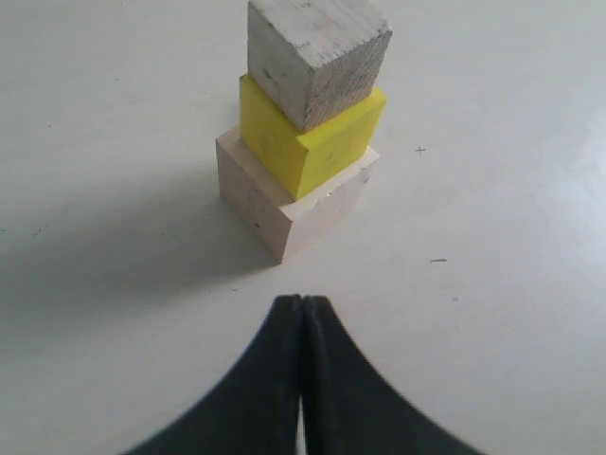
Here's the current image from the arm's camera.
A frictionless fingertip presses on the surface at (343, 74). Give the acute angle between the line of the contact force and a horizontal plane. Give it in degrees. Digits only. 1
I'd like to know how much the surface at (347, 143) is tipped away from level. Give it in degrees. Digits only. 90
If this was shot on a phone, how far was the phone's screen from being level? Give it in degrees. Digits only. 26
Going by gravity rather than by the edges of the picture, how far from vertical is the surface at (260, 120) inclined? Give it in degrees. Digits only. 2
